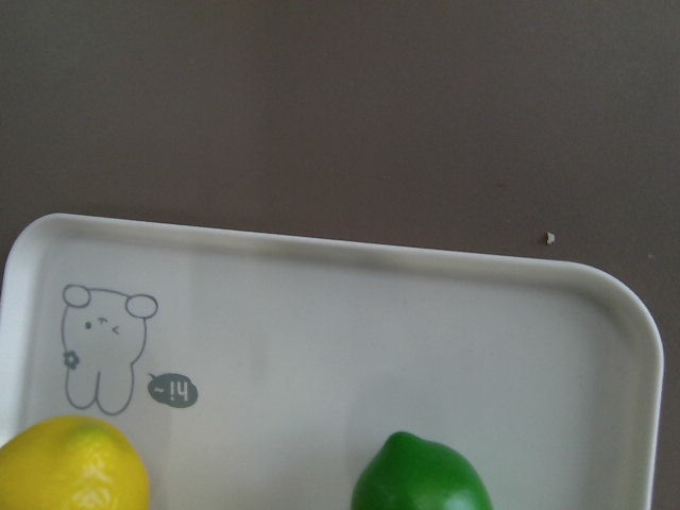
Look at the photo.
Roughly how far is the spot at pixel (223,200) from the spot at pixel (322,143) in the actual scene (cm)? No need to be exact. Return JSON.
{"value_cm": 6}
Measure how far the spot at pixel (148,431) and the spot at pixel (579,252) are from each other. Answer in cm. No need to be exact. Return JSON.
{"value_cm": 22}
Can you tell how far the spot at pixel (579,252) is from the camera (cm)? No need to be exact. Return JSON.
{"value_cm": 20}
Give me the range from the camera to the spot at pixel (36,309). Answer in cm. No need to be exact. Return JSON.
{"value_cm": 27}
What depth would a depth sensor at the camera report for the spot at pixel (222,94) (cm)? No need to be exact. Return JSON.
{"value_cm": 25}
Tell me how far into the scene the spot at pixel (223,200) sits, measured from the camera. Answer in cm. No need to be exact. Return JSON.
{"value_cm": 24}
